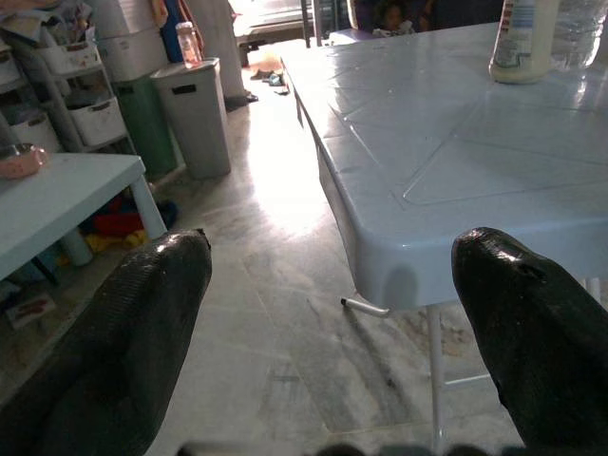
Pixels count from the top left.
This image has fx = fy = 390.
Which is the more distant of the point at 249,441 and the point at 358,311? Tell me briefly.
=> Farther: the point at 358,311
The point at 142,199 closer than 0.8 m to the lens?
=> No
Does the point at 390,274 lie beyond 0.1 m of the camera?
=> Yes
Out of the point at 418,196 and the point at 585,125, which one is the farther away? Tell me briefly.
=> The point at 585,125 lies farther out.
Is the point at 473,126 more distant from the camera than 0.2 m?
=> Yes
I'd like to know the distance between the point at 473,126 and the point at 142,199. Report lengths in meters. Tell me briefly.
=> Best guess: 1.034 m.
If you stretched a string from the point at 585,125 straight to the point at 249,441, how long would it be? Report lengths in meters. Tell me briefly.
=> It comes to 0.838 m.
